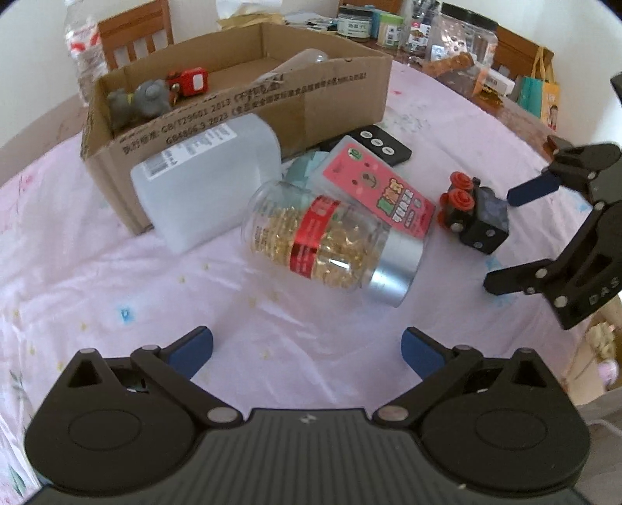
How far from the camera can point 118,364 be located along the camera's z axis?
0.260ft

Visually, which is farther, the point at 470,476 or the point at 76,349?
the point at 76,349

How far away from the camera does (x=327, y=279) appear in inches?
5.63

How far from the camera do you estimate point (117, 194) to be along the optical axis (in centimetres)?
15.0

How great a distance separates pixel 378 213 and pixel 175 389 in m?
0.146

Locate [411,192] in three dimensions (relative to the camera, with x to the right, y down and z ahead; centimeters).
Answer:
(7.3, -4.8, 19.0)

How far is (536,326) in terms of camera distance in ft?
0.503

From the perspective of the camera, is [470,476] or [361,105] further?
[361,105]

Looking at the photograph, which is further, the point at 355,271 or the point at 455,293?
the point at 455,293

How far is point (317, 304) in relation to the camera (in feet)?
0.532

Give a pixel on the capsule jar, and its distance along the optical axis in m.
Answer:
(327,243), 0.137 m

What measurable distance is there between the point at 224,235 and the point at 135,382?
11.9 cm

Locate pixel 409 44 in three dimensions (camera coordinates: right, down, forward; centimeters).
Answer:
(20.5, -43.9, 43.9)

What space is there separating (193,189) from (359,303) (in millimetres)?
111

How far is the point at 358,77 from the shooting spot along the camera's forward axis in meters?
0.197

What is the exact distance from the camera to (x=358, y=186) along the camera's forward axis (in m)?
0.175

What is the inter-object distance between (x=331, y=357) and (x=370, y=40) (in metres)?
0.642

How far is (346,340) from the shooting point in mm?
151
